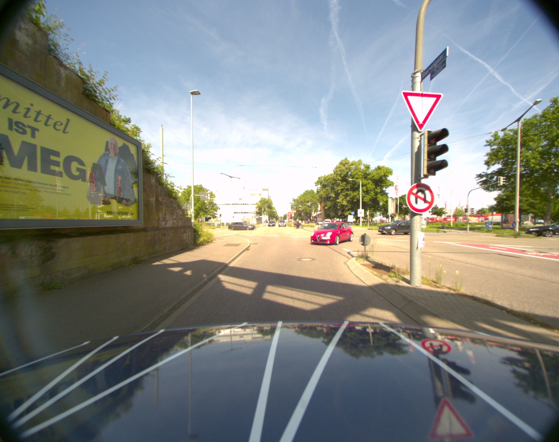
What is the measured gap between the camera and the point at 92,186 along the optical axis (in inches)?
198

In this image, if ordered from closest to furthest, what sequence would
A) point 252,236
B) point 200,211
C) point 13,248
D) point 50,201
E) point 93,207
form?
1. point 13,248
2. point 50,201
3. point 93,207
4. point 252,236
5. point 200,211

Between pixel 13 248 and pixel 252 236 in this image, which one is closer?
pixel 13 248

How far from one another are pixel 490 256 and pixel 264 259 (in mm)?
10222

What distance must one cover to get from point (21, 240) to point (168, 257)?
4816mm

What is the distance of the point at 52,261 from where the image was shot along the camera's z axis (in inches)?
169

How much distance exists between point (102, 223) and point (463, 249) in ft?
52.4

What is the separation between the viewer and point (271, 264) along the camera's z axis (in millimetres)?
7589

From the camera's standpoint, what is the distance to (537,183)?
21653 millimetres

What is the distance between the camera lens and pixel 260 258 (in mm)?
8774

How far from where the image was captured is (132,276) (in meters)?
5.74

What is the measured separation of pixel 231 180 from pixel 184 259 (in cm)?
3103

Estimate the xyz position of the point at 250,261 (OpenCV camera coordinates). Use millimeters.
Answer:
(-1254, 1628, 8278)

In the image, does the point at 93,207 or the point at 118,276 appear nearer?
the point at 93,207

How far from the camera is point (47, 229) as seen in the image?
3.96 metres

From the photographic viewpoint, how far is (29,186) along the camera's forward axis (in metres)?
3.75

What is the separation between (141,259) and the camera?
6968 millimetres

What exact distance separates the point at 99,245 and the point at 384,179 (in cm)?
6452

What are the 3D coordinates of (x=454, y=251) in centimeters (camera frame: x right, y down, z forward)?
(913, 148, 1027)

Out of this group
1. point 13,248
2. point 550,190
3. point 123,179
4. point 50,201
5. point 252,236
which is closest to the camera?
point 13,248

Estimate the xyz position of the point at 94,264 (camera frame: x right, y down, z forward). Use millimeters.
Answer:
(-4957, 1101, 5242)

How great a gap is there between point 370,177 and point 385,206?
38.4 ft

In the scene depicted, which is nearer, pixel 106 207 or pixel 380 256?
pixel 106 207
